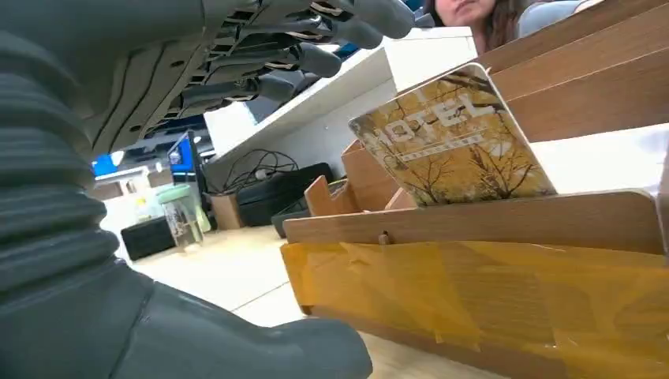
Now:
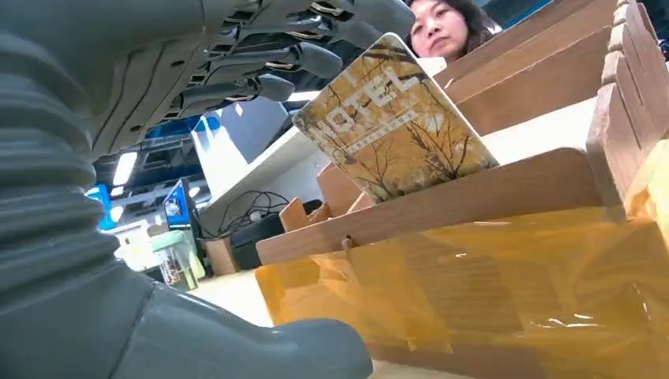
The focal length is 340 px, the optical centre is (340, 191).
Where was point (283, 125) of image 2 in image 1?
[295, 91]
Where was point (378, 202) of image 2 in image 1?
[421, 206]
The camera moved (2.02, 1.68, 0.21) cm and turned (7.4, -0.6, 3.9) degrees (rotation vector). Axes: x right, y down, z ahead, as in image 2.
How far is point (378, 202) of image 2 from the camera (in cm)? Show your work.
Match in image 1: (421, 206)
Lens distortion: small
Without the rotation = (421, 206) rotated by (-7.4, 0.6, -3.9) degrees = (428, 245)
Parallax in x = 428 − 378 = 50 px
Pixels from centre = 428 − 340 = 88 px
Depth = (focal length × move right − pixels from centre × move ahead) / parallax = (340 × 2.02 − 88 × 0.21) / 50 = (686.8 − 18.48) / 50 = 668.32 / 50 = 13.4 cm
